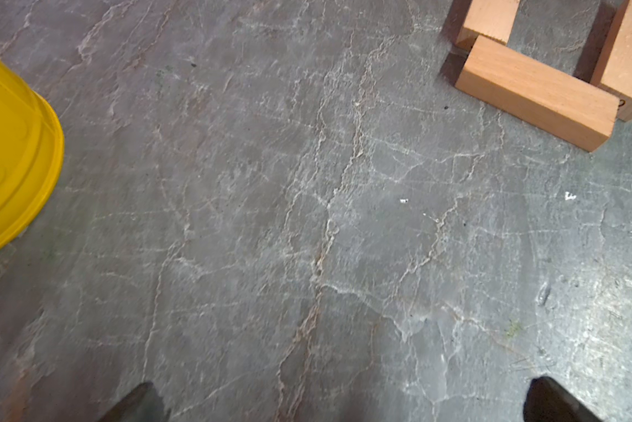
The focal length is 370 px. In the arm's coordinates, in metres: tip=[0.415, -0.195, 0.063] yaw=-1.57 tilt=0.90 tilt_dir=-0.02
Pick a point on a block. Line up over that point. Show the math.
Block: pixel (543, 96)
Going straight down, the gripper lands at: (342, 388)
Error right in the image ≈ 0.100 m
Error up in the image ≈ 0.122 m
Image right, in the arm's axes = (cos(yaw), sin(yaw)) = (cos(-1.57), sin(-1.57)) = (0.001, -1.000)
Image up, in the arm's axes = (-sin(yaw), cos(yaw)) = (1.000, 0.001)
Move = error right × image right + error up × image up = 0.100 × (0.001, -1.000) + 0.122 × (1.000, 0.001) = (0.122, -0.100) m
Goal = tip + move = (0.415, -0.195) + (0.122, -0.100) = (0.537, -0.295) m
Length of the move = √(0.122² + (-0.100)²) = 0.158 m
Lined up already (within 0.02 m)? 0.158 ≥ 0.02, so no
